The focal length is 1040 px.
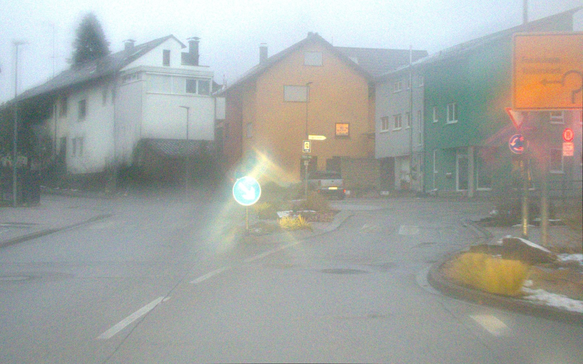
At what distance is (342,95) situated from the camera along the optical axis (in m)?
77.4

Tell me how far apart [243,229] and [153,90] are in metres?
39.7

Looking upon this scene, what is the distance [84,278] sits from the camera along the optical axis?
14570mm

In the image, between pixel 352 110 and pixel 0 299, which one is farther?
pixel 352 110

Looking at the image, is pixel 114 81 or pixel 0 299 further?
pixel 114 81

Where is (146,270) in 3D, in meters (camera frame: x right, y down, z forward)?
(-2.16, 1.38, 15.71)

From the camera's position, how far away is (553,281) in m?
12.5

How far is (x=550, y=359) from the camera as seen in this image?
28.2ft

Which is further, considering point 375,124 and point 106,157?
point 375,124

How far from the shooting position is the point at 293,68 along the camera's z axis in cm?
7642

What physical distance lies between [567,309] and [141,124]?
170ft

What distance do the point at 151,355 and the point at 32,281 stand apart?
597 centimetres

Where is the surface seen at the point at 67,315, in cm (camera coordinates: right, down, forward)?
(-230, 141, 1076)

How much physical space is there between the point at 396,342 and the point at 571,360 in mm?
1620

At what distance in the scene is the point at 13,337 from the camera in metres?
9.17

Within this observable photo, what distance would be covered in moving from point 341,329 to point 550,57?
727 cm

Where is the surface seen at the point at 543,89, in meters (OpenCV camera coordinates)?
(3.86, -1.34, 15.82)

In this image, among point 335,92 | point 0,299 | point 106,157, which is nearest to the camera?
point 0,299

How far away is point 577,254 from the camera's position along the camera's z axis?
13057 mm

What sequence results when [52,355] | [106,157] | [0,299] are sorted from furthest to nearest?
[106,157]
[0,299]
[52,355]

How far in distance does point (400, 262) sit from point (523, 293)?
236 inches

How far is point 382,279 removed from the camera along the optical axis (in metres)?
14.9

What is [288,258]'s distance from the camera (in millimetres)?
21828
